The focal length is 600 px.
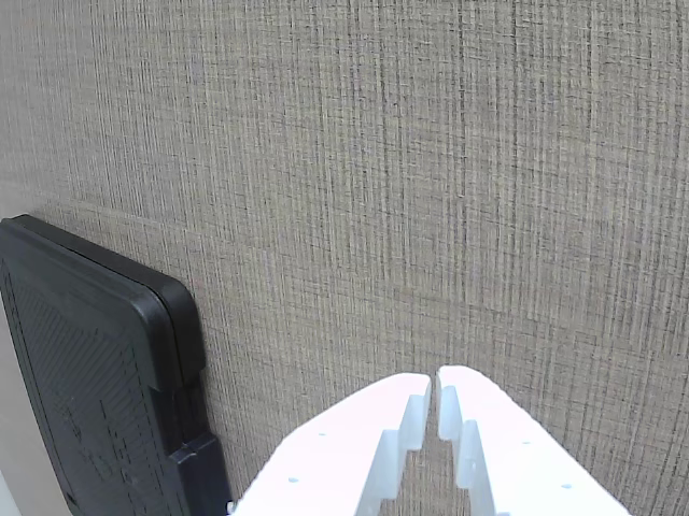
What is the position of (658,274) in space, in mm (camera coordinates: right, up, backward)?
(50, -4, -99)

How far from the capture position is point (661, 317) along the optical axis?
0.333ft

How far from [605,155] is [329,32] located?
62 mm

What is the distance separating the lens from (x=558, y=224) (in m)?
0.107

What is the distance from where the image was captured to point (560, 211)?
0.347 ft

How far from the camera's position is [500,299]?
11.8 centimetres

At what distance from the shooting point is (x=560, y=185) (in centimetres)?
10.4

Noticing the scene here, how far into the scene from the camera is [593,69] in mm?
93

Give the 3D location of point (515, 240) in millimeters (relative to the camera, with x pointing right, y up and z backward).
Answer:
(25, 3, -112)

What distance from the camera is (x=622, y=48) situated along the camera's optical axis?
0.088 metres

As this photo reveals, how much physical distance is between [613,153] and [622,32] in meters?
0.022

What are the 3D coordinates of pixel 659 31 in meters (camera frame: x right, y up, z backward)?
(0.046, 0.038, -0.084)

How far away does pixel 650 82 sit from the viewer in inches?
3.46

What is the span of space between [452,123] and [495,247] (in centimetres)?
2.6

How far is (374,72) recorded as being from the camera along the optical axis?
0.377ft
